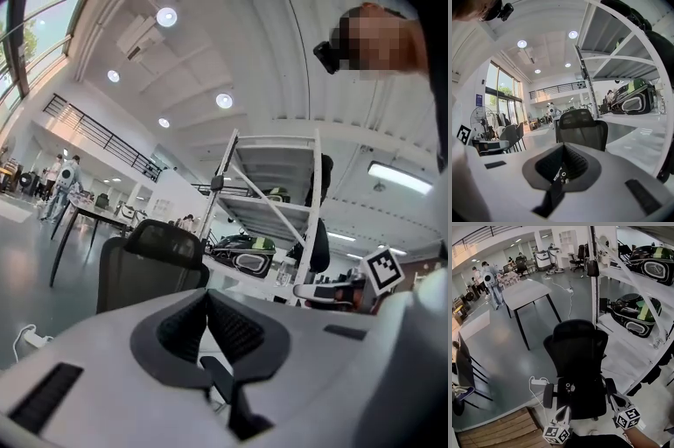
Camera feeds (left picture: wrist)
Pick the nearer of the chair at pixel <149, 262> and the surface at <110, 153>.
chair at pixel <149, 262>
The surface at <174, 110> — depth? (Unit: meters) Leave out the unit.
3.784
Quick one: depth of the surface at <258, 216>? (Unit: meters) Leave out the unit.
1.085
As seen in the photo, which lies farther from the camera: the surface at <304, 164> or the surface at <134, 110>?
surface at <134, 110>
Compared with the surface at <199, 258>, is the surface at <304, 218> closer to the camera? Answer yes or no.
no
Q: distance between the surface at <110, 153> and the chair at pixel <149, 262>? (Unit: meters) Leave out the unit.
6.034
